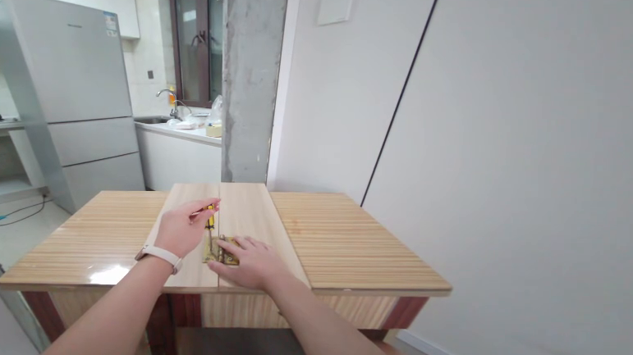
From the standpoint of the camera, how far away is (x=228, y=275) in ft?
1.465

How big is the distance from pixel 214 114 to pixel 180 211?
54.18 inches

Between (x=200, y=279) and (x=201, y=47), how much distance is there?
214.9cm

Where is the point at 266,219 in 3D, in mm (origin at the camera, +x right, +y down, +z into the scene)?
(-131, 151, 701)

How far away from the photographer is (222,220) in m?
0.649

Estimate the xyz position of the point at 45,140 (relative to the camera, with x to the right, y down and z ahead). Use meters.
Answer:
(-1.569, -0.300, 1.090)

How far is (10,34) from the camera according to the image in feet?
2.474

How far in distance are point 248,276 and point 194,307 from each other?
186mm

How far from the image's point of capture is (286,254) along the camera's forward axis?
578 mm

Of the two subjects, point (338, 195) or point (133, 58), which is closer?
point (338, 195)

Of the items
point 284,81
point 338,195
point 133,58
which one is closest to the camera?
point 284,81

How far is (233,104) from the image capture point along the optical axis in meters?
0.989

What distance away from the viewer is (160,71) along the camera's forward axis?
76.58 inches

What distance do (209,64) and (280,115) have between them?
1.341 m

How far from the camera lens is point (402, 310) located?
0.640 meters

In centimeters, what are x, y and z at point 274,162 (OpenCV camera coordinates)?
(-16.8, -8.4, 109.1)

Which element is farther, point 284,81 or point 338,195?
point 338,195

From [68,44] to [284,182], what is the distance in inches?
56.72

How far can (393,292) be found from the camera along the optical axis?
59.2 centimetres

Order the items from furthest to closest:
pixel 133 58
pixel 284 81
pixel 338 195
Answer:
pixel 133 58 > pixel 338 195 > pixel 284 81

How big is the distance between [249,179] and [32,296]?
87.0 cm

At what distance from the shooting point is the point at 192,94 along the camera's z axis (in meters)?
2.067
